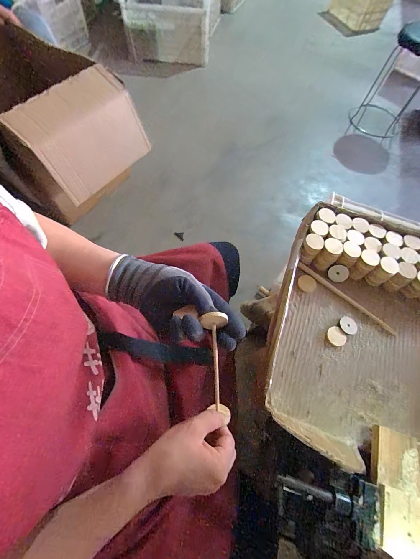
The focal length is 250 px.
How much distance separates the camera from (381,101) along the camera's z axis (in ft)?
6.279

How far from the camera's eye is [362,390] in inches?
16.64

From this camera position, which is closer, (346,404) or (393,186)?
(346,404)

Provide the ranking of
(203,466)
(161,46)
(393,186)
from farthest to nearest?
(161,46)
(393,186)
(203,466)

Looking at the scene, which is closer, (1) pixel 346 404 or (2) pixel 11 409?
(2) pixel 11 409

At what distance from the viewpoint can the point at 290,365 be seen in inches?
17.02

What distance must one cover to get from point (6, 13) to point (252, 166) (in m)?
1.454

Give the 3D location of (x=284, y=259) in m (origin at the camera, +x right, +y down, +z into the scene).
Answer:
(0.342, -0.092, 1.157)

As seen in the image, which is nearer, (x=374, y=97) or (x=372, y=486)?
(x=372, y=486)

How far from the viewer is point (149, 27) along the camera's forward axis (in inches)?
70.62

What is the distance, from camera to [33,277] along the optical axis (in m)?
0.215

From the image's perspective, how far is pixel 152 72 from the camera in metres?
2.082

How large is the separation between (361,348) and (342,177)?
1431mm

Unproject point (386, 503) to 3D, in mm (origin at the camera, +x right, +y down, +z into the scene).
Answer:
(232, 296, 331)

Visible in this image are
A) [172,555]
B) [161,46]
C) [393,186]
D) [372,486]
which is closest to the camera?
[372,486]

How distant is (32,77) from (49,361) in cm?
151.2

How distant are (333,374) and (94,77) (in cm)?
122.1

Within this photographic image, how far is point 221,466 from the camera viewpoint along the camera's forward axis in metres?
0.285

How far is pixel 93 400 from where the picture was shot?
286 millimetres

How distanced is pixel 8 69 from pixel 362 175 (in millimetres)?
1915

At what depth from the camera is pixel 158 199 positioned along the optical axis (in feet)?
4.615

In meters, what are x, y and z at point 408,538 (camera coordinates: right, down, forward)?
(0.250, 0.327, 0.316)

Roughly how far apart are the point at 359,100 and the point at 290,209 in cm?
140.0
